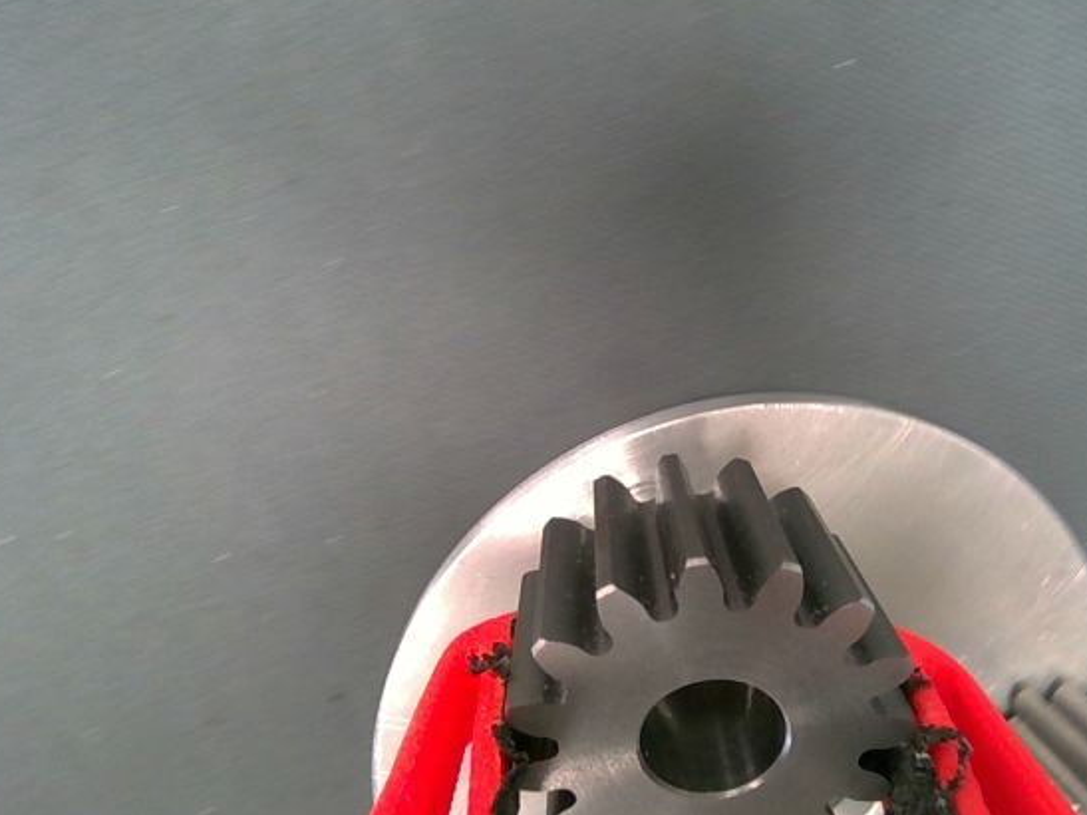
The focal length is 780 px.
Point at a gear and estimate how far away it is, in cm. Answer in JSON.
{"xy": [712, 664], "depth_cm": 7.6}
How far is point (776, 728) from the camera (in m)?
0.081
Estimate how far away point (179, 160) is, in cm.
10.8
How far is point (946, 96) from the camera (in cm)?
11.7
